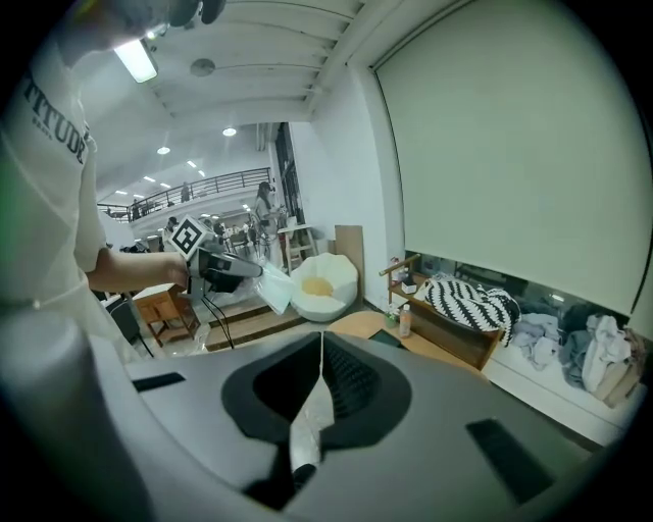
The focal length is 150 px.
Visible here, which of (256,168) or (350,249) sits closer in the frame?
(350,249)

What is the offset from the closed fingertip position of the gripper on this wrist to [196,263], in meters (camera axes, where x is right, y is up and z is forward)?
(-0.234, 0.046, 0.133)

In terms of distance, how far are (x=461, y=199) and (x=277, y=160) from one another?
645.0 cm

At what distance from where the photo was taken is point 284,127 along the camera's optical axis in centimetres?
420.2

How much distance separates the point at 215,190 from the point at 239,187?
929 millimetres

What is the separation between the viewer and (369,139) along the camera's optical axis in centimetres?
109.1

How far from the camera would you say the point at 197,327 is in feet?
5.729

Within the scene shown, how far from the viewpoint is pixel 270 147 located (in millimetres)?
5094

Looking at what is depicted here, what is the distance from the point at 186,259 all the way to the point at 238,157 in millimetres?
6777

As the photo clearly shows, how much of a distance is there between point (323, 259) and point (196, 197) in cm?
609.2

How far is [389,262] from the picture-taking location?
1.374 meters

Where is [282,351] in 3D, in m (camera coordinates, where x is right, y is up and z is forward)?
(-0.023, -0.049, 0.074)

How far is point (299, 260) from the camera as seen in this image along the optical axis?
2.659 meters

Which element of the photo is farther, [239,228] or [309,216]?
[239,228]

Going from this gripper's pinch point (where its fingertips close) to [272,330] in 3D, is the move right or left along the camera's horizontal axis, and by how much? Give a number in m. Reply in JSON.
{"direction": "left", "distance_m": 0.598}

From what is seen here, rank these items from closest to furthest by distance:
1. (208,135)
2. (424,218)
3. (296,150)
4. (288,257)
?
(424,218), (288,257), (296,150), (208,135)

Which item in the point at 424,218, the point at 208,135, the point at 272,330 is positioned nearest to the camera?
the point at 424,218

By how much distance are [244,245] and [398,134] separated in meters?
5.001

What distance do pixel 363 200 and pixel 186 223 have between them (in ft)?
4.806

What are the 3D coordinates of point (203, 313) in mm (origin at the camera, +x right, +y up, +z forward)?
(-1769, -782, 1840)

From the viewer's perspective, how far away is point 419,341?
0.744m

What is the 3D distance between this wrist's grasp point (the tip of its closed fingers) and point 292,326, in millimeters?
1823

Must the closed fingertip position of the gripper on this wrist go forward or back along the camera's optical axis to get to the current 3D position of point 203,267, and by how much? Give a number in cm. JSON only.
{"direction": "forward", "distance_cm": 14.8}

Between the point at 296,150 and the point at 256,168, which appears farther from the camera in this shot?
the point at 256,168

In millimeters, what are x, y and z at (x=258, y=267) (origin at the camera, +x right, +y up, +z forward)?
(-137, -16, 304)

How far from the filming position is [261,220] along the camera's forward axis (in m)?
2.187

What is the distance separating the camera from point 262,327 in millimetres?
1641
